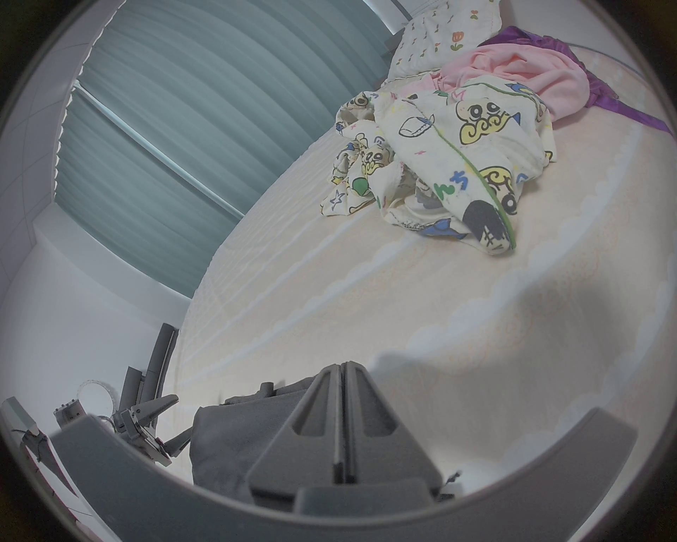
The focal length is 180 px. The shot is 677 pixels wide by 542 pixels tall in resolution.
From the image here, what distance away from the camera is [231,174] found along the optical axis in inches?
46.99

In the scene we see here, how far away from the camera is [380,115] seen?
14.2cm

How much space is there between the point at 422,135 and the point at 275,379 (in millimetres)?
246

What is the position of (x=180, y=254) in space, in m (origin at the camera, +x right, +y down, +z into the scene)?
(-1.671, -0.175, 1.559)

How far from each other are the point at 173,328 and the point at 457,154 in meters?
2.700

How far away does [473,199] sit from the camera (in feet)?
0.230

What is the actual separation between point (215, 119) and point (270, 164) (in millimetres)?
528

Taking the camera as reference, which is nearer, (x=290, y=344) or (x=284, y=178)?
(x=290, y=344)

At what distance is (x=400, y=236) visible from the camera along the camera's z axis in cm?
15.1

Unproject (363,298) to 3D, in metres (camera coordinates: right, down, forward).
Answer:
(0.020, 0.022, 0.144)

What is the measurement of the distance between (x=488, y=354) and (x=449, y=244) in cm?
7.6

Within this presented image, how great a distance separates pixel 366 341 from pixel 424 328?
0.041 m

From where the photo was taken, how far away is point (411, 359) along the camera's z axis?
0.319 feet

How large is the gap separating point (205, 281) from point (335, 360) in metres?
1.107

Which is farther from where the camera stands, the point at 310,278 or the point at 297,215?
the point at 297,215

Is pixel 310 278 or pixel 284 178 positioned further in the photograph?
pixel 284 178

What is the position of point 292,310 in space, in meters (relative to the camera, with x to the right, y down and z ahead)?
(-0.050, 0.043, 0.198)

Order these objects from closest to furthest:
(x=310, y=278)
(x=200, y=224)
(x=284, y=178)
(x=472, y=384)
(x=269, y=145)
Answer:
(x=472, y=384)
(x=310, y=278)
(x=284, y=178)
(x=269, y=145)
(x=200, y=224)

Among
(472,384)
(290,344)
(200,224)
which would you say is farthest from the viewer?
(200,224)

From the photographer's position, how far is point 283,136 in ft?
3.552

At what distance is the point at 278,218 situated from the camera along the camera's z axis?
0.442 m

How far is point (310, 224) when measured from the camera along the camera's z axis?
0.935ft

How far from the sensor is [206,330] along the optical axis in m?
0.420
